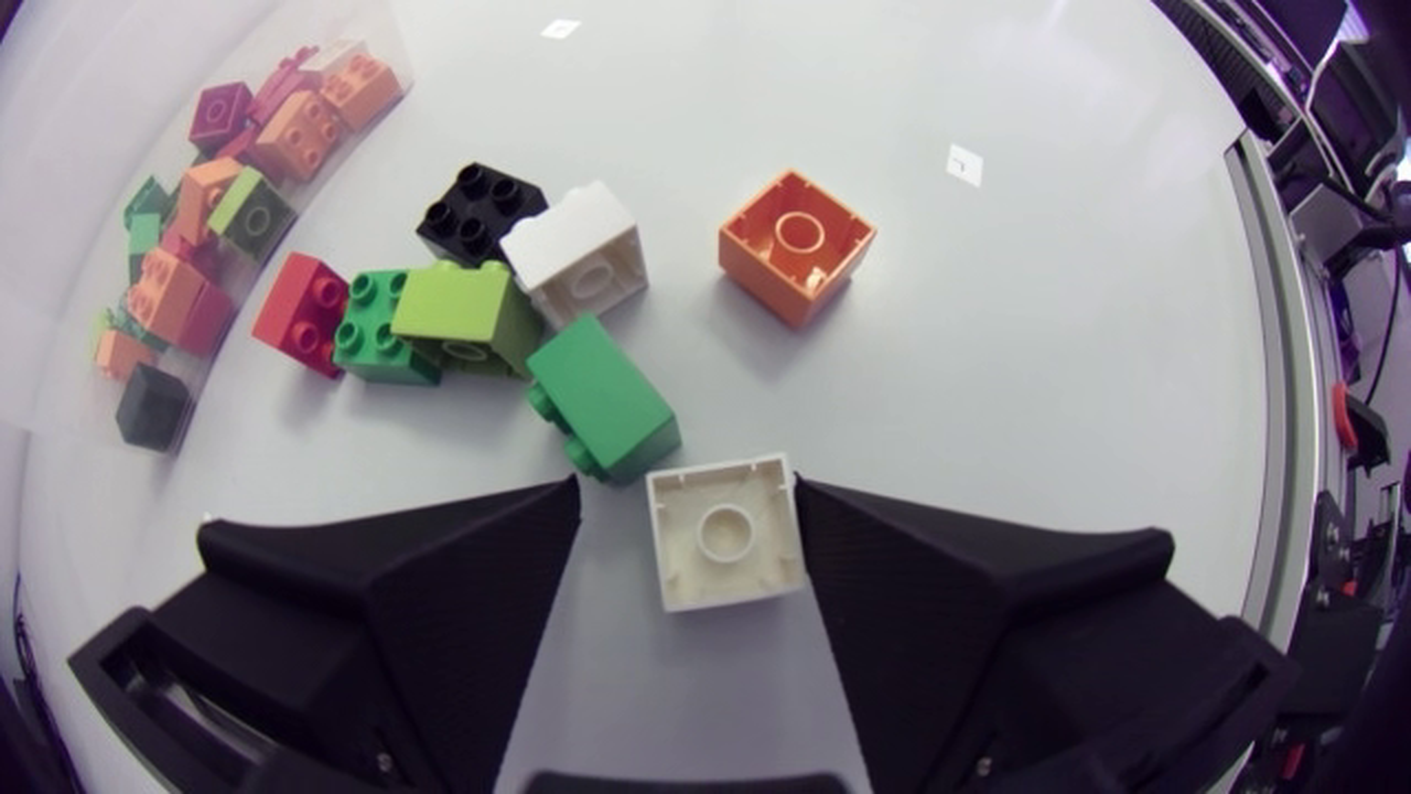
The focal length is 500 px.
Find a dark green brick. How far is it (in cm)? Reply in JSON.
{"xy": [600, 398], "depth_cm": 10.5}
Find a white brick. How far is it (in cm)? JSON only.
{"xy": [726, 537], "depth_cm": 10.1}
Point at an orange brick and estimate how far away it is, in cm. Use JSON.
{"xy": [794, 245], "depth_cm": 13.8}
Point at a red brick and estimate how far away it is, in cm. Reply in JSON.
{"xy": [300, 312], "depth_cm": 12.1}
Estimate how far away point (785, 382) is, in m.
0.14
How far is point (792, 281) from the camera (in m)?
0.12
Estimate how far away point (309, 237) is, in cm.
16.7
